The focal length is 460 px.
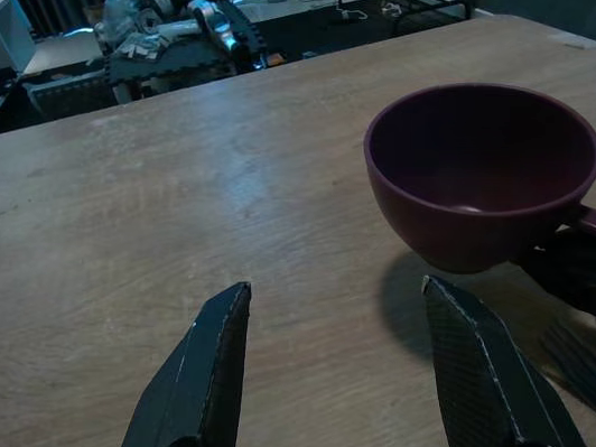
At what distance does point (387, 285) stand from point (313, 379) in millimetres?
66

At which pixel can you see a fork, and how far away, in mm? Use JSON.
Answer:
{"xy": [595, 373], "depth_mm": 181}

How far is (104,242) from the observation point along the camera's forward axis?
30.6 centimetres

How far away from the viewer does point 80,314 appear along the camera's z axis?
0.838 feet

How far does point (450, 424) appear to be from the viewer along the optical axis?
0.087 metres

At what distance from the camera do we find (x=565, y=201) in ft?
0.536

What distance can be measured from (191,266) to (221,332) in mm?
198

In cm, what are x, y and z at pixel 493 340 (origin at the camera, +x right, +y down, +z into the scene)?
(3.3, 2.0, 7.7)

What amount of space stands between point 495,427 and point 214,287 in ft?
0.661

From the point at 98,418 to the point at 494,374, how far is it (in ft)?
0.617

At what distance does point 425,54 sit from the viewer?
491mm

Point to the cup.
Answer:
[481, 176]

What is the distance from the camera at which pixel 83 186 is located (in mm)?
370

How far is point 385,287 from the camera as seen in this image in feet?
0.785

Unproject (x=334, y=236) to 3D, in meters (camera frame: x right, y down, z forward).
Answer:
(0.022, 0.008, 0.277)

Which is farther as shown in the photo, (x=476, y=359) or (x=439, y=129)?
(x=439, y=129)

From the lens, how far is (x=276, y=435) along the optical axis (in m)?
0.185

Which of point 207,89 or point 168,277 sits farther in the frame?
point 207,89

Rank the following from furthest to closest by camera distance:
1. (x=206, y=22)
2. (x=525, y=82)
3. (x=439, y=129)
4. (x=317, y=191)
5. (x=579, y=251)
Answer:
(x=206, y=22)
(x=525, y=82)
(x=317, y=191)
(x=439, y=129)
(x=579, y=251)
